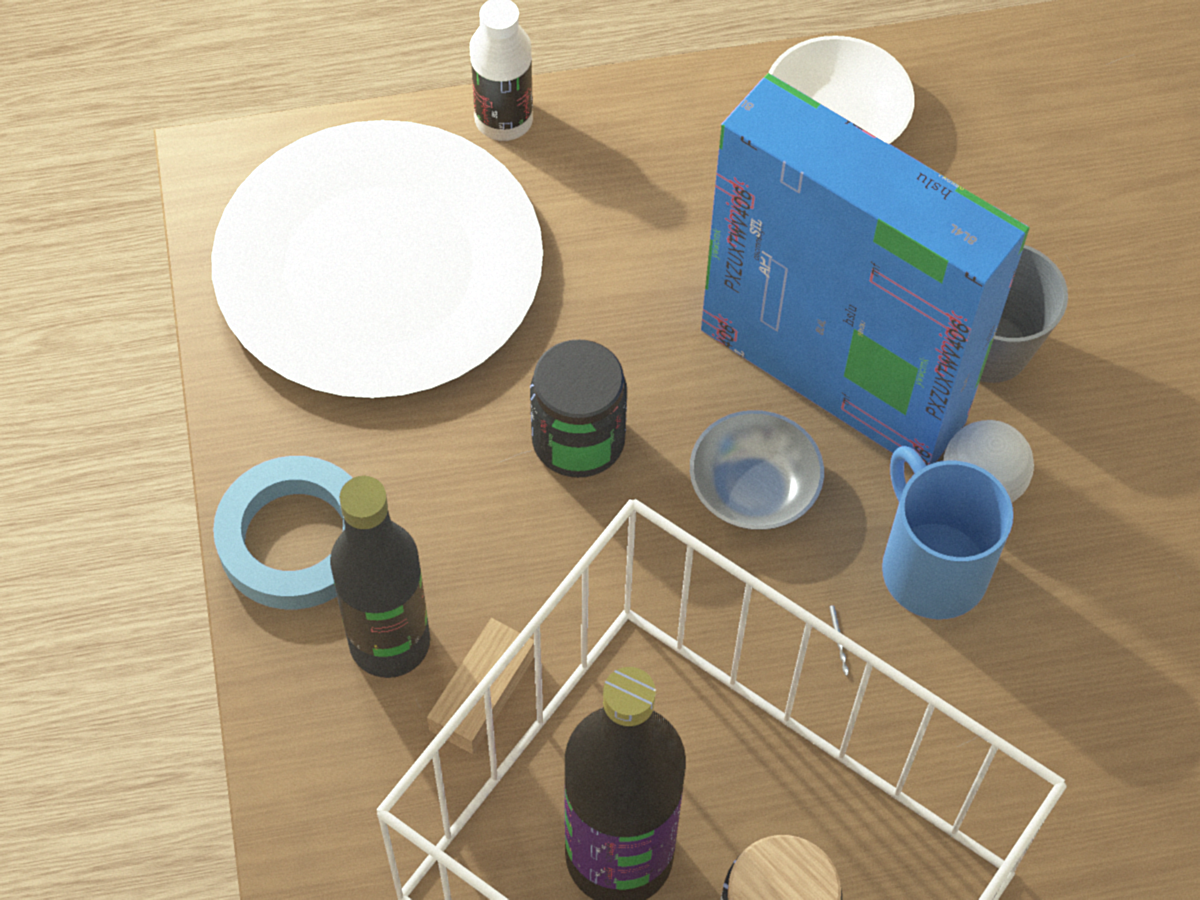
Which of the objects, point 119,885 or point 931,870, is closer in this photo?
point 931,870

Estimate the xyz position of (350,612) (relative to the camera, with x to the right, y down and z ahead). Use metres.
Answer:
(-0.171, 0.111, 1.491)

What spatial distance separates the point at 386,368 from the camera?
168.9 centimetres

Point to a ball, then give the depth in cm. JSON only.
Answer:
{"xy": [995, 453], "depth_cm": 159.8}

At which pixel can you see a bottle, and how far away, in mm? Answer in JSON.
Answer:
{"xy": [378, 584], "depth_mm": 1449}

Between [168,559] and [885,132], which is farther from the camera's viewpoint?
[168,559]

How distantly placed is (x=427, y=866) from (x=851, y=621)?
359 mm

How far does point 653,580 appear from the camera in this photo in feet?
5.310

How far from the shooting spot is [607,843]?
138.3cm

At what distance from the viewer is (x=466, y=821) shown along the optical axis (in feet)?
4.998

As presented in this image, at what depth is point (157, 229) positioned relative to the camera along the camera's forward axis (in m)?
2.760

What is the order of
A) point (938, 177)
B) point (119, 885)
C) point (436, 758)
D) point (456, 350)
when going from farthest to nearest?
point (119, 885), point (456, 350), point (938, 177), point (436, 758)

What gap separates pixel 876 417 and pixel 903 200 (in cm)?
23.8

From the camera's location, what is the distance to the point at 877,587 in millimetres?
1618

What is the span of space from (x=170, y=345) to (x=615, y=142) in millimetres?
1034

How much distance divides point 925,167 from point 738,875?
0.488 m

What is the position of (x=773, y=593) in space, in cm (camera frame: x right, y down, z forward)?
(11.3, 9.3, 141.1)

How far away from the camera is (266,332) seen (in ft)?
5.579

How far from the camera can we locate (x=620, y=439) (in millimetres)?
1637
